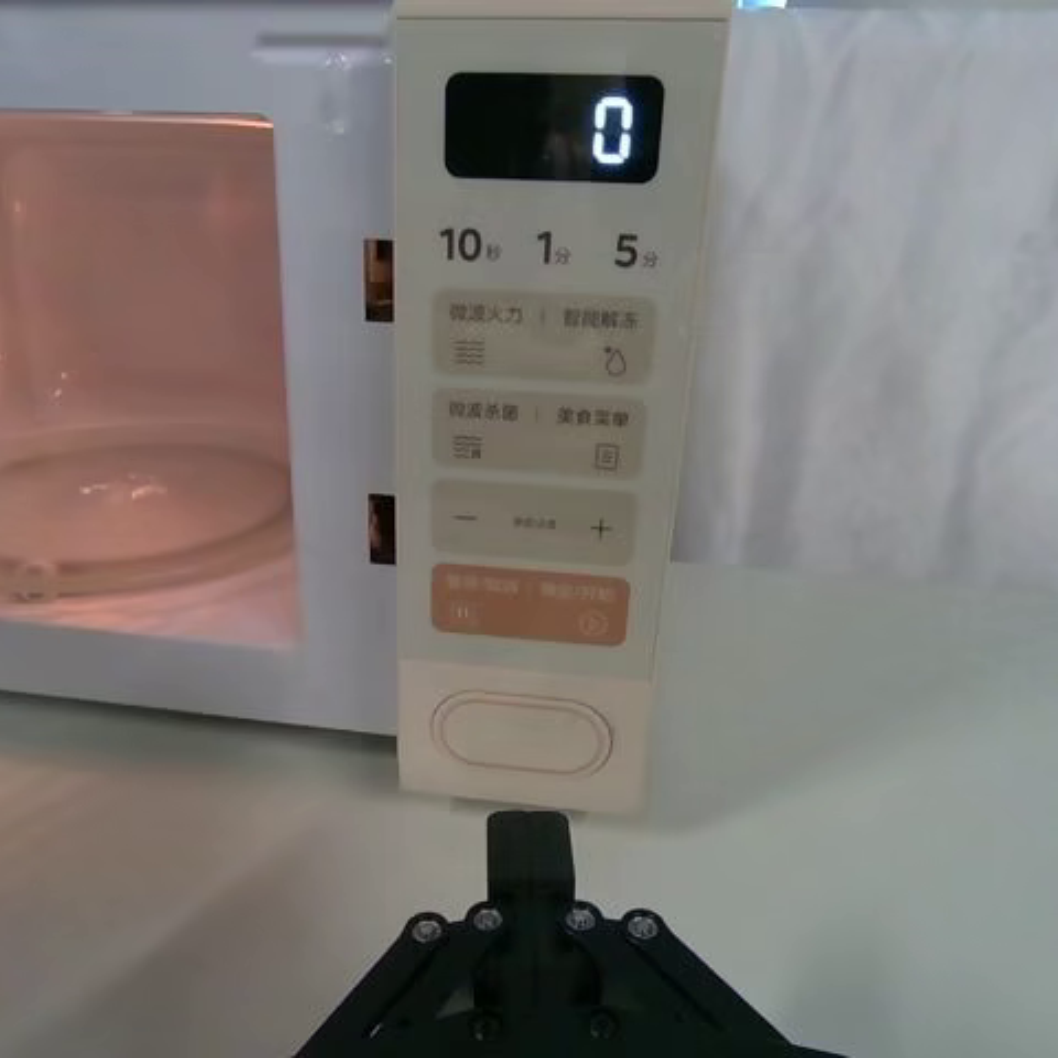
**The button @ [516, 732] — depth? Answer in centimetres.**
approx. 27.8 cm

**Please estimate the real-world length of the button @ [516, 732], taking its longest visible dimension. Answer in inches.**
approx. 2.3 in

